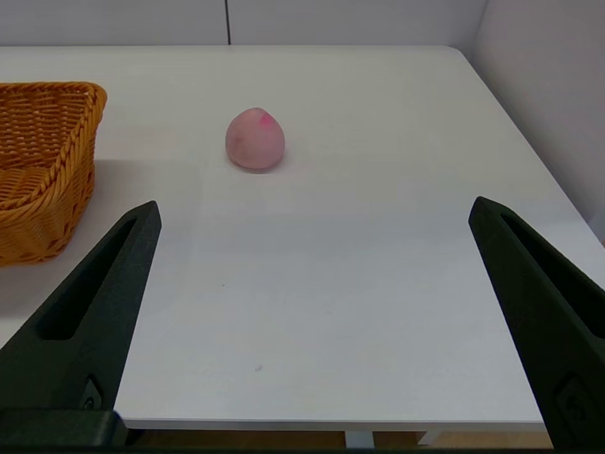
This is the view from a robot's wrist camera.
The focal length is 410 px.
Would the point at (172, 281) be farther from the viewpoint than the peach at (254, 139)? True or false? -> false
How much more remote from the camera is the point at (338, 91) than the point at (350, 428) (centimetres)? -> 30.3 cm
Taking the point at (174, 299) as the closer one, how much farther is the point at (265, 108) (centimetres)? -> 21.1 cm
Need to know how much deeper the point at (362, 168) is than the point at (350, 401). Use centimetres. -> 17.4 cm
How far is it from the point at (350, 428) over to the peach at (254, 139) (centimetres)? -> 26.5 cm
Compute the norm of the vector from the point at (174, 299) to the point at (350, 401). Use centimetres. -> 14.1 cm
